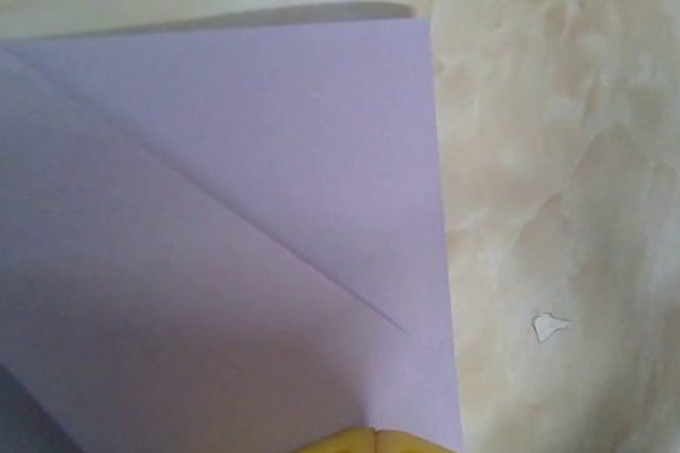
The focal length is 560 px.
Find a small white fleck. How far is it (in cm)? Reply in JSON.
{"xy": [546, 323], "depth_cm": 13.2}
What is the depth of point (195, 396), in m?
0.073
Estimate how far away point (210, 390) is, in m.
0.075
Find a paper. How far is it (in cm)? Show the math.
Position in the image: (187, 349)
Edges: (56, 420), (213, 193)
Size in the image = √((213 - 56)² + (420 - 193)²) = 276 px
True size ≈ 3.2 cm
Depth = focal length · true size / size in the image = 560 · 3.2 / 276 = 6.5 cm
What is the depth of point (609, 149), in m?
0.142
